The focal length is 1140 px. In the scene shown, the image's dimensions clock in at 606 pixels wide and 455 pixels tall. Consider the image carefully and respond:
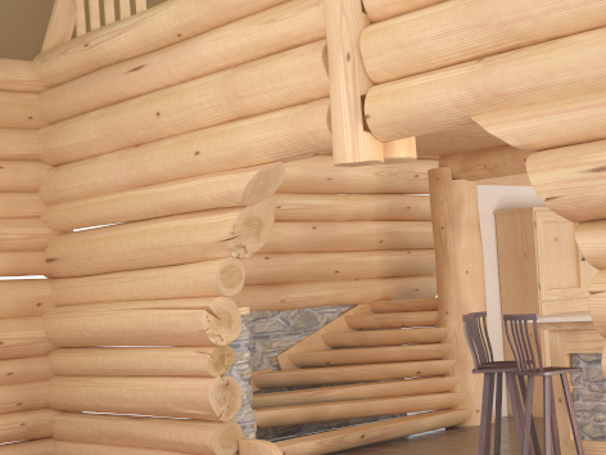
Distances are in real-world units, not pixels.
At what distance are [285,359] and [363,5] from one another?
501cm

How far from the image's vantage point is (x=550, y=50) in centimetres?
750

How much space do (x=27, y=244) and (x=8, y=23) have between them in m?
2.39

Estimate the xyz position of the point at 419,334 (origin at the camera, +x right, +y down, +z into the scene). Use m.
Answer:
(1.31, 1.21, 12.77)

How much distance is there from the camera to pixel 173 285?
11.1 m

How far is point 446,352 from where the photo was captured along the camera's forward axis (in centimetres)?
1266

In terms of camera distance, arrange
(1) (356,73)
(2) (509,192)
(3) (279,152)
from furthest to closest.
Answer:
(2) (509,192) → (3) (279,152) → (1) (356,73)

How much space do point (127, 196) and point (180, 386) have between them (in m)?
2.07

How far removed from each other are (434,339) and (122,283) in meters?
3.51

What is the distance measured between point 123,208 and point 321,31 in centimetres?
332

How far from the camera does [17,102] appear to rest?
1288 centimetres

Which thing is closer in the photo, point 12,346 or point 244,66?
point 244,66

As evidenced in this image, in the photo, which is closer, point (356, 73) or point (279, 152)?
point (356, 73)

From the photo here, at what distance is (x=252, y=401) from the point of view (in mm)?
11735

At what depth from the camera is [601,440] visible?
30.4 feet

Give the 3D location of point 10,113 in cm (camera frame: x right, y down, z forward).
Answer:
(-317, -123, 1282)

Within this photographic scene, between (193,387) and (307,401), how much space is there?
1.68 meters

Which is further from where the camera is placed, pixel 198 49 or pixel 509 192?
pixel 509 192

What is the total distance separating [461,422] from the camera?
12.4 metres

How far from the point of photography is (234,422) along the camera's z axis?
10.7 metres

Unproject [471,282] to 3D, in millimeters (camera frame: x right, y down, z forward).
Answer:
(1895, 611, 12673)

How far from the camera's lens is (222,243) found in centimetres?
1054

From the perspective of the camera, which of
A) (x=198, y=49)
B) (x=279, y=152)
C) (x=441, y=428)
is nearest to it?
(x=279, y=152)
